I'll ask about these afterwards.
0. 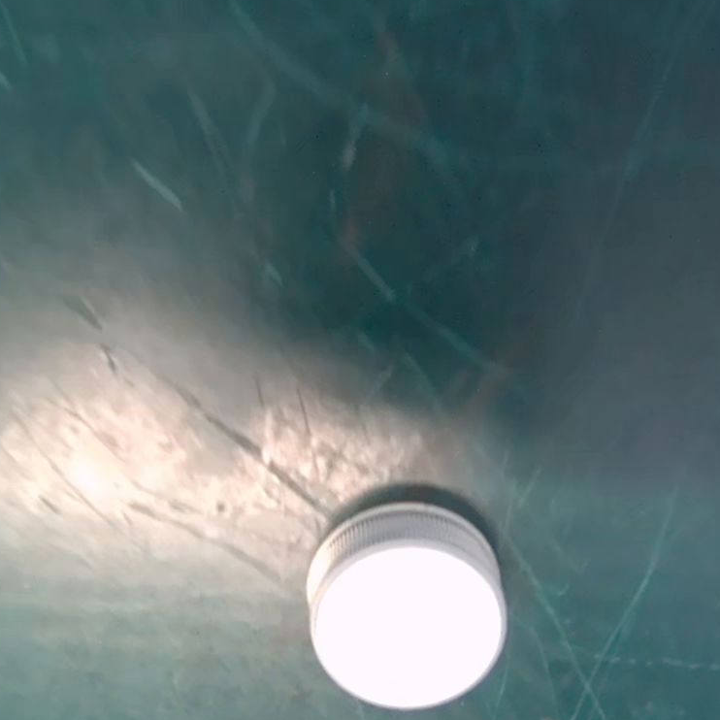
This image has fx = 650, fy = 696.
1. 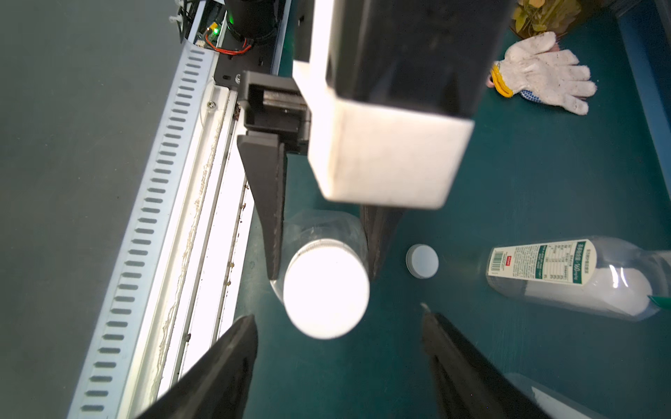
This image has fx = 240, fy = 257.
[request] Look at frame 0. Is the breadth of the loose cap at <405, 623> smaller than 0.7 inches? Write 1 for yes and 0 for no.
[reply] 0
